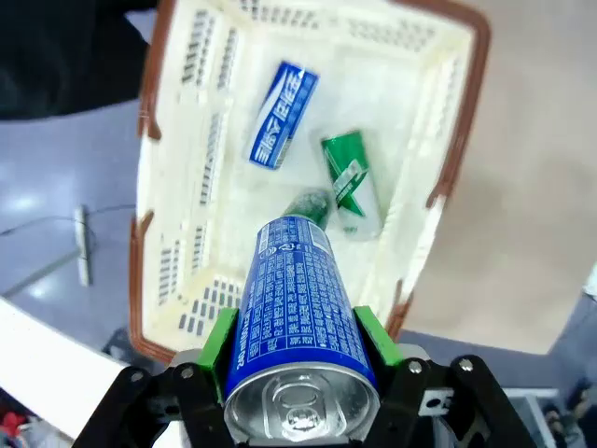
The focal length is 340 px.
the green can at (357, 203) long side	5.1 inches.
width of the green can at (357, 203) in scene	1.8 inches.
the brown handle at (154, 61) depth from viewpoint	9.2 inches.
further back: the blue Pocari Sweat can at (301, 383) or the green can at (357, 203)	The green can.
